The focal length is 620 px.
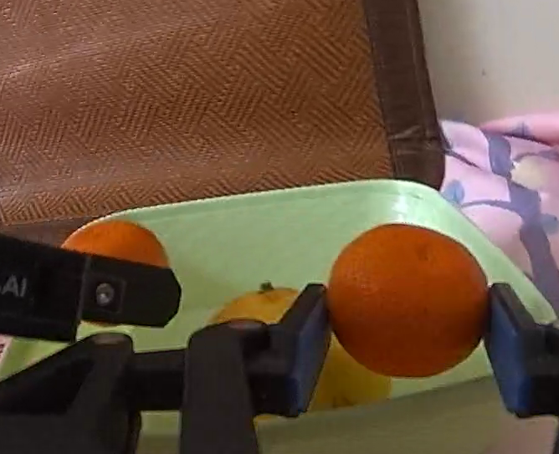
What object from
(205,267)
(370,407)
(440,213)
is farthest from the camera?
(205,267)

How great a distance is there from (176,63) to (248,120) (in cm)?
6.6

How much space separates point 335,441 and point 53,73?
1.273 ft

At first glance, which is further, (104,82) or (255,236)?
(104,82)

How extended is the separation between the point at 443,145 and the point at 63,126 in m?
0.29

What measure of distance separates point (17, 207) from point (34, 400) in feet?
1.46

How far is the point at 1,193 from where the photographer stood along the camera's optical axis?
19.58 inches

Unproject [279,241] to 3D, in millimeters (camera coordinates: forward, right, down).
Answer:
(313, 0, 7)

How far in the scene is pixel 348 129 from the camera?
432 millimetres

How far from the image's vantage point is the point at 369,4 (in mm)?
394

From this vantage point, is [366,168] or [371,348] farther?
[366,168]

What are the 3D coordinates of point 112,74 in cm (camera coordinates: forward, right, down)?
(44.3, -12.6, -10.8)

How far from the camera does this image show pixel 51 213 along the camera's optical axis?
473mm

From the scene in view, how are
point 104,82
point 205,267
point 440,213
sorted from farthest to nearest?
point 104,82, point 205,267, point 440,213

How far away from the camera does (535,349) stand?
97mm

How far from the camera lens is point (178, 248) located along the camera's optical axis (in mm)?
310

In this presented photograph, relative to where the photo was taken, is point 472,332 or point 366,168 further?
point 366,168

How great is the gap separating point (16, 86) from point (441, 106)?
1.096ft

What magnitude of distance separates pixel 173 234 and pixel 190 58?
0.551 feet

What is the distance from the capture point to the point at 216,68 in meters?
0.43

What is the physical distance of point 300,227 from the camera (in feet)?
1.03

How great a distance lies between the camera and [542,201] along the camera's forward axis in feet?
1.13

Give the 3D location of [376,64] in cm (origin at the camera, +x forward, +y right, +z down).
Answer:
(40.9, 6.4, -10.9)
